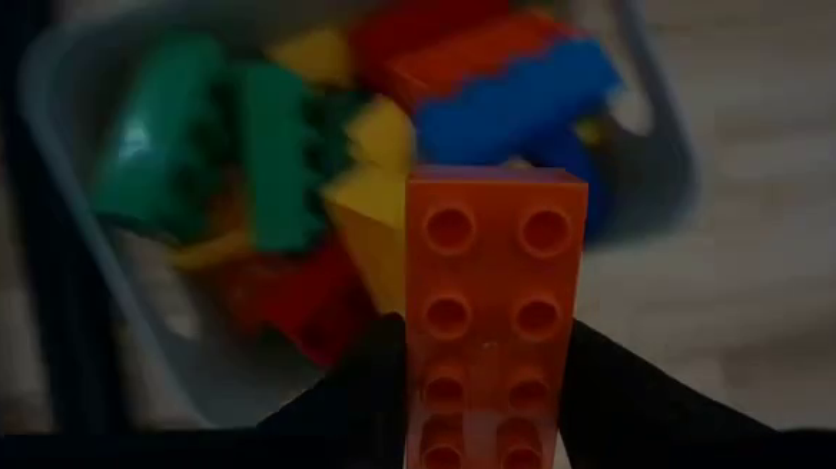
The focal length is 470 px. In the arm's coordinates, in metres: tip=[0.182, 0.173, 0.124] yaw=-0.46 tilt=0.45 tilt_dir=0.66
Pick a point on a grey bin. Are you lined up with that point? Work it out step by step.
Grey bin: pixel (236, 379)
Where the gripper would land: (485, 342)
Offset right in the picture ≈ -0.070 m
Offset up in the picture ≈ -0.019 m
Picture right, in the arm's axes = (cos(yaw), sin(yaw)) = (cos(-0.46), sin(-0.46)) = (0.896, -0.444)
Picture up, in the arm's axes = (-sin(yaw), cos(yaw)) = (0.444, 0.896)
Move = offset right × picture right + offset up × picture up = -0.070 × (0.896, -0.444) + (-0.019) × (0.444, 0.896) = (-0.071, 0.014) m
New position = tip + move = (0.182, 0.173) + (-0.071, 0.014) = (0.111, 0.187) m
Distance to move = √((-0.071)² + 0.014²) = 0.072 m
Lined up (within 0.02 m)? 0.072 ≥ 0.02, so no
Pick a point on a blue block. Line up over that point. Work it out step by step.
Blue block: pixel (511, 106)
Where the gripper would land: (485, 342)
Offset right in the picture ≈ 0.014 m
Offset up in the picture ≈ 0.065 m
Picture right, in the arm's axes = (cos(yaw), sin(yaw)) = (cos(-0.46), sin(-0.46)) = (0.896, -0.444)
Picture up, in the arm's axes = (-sin(yaw), cos(yaw)) = (0.444, 0.896)
Move = offset right × picture right + offset up × picture up = 0.014 × (0.896, -0.444) + 0.065 × (0.444, 0.896) = (0.041, 0.052) m
New position = tip + move = (0.182, 0.173) + (0.041, 0.052) = (0.223, 0.225) m
Distance to move = √(0.041² + 0.052²) = 0.066 m
Lined up before moving (within 0.02 m)? 0.066 ≥ 0.02, so no
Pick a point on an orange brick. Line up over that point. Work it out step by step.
Orange brick: pixel (494, 219)
Where the gripper would land: (485, 342)
Offset right in the picture ≈ -0.008 m
Offset up in the picture ≈ 0.024 m
Picture right, in the arm's axes = (cos(yaw), sin(yaw)) = (cos(-0.46), sin(-0.46)) = (0.896, -0.444)
Picture up, in the arm's axes = (-sin(yaw), cos(yaw)) = (0.444, 0.896)
Move = offset right × picture right + offset up × picture up = -0.008 × (0.896, -0.444) + 0.024 × (0.444, 0.896) = (0.003, 0.025) m
New position = tip + move = (0.182, 0.173) + (0.003, 0.025) = (0.185, 0.198) m
Distance to move = √(0.003² + 0.025²) = 0.025 m
Lined up before moving (within 0.02 m)? 0.025 ≥ 0.02, so no
